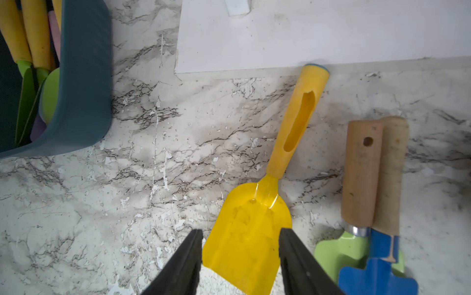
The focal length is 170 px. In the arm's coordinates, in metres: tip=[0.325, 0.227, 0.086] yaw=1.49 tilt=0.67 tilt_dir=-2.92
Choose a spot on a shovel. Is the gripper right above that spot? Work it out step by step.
Shovel: at (241, 246)
Where the gripper would land: (253, 215)
Offset right in the picture ≈ -0.008 m
Offset up in the picture ≈ -0.023 m
Picture right, in the arm's axes = (cos(yaw), sin(yaw)) = (cos(1.49), sin(1.49)) = (0.081, 0.997)
Picture up, in the arm's axes = (-sin(yaw), cos(yaw)) = (-0.997, 0.081)
Move = offset right × picture right + offset up × picture up = -0.008 × (0.081, 0.997) + (-0.023) × (-0.997, 0.081) = (0.022, -0.010) m
Goal = tip + move = (0.325, 0.227) + (0.022, -0.010) = (0.347, 0.217) m
Distance to move = √(0.022² + (-0.010)²) = 0.024 m
Lined up (within 0.02 m)? 0.024 ≥ 0.02, so no
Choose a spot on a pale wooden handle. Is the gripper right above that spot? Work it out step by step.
Pale wooden handle: at (365, 131)
Where the gripper would land: (253, 215)
Offset right in the picture ≈ 0.090 m
Offset up in the picture ≈ 0.065 m
Picture right, in the arm's axes = (cos(yaw), sin(yaw)) = (cos(1.49), sin(1.49)) = (0.081, 0.997)
Picture up, in the arm's axes = (-sin(yaw), cos(yaw)) = (-0.997, 0.081)
Move = offset right × picture right + offset up × picture up = 0.090 × (0.081, 0.997) + 0.065 × (-0.997, 0.081) = (-0.058, 0.095) m
Goal = tip + move = (0.325, 0.227) + (-0.058, 0.095) = (0.267, 0.322) m
Distance to move = √((-0.058)² + 0.095²) = 0.111 m
Lined up (within 0.02 m)? 0.111 ≥ 0.02, so no
